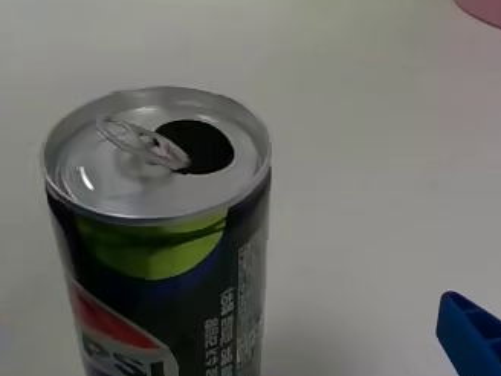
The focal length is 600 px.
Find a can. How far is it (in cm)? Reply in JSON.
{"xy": [159, 295], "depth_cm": 12.6}
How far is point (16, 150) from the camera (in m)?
0.311
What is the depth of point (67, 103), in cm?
35.1
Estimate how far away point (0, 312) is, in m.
0.225
